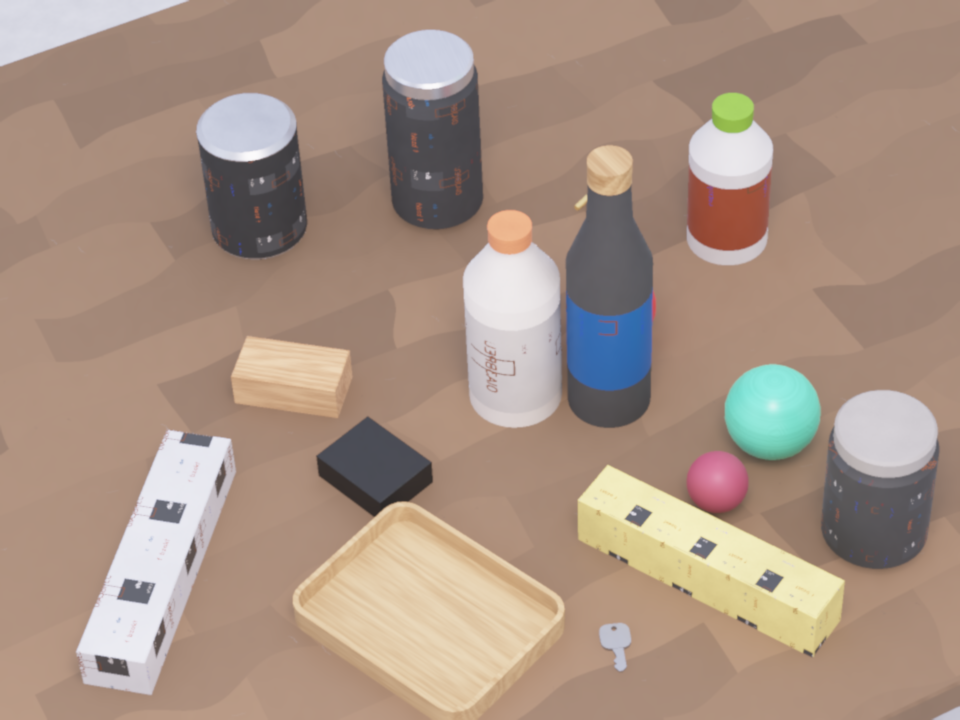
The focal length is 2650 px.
### Kindly provide the distance between the spot at column 382, row 440 and the bottle seen at column 609, row 300. Reply in plain English.
0.19 m or so.

### depth of the spot at column 605, row 356
Reply in plain English.
1.84 m.

### From this vantage point, how far off is the box seen at column 157, row 563? Reply in plain English.
Estimated at 1.78 m.

### Say how far the key seen at column 616, row 642 is from the box seen at column 157, row 563. Reply in plain English.
About 0.31 m.

